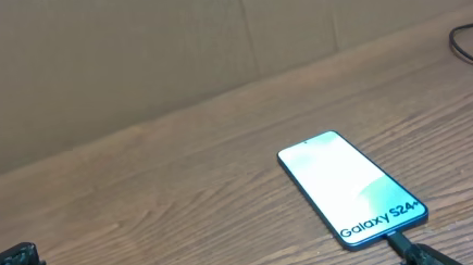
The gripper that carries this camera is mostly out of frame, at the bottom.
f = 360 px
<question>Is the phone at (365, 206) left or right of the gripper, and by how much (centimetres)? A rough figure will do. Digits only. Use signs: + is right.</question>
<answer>13</answer>
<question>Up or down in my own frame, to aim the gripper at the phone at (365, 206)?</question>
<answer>down</answer>
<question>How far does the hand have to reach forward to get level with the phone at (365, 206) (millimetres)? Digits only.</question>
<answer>180</answer>
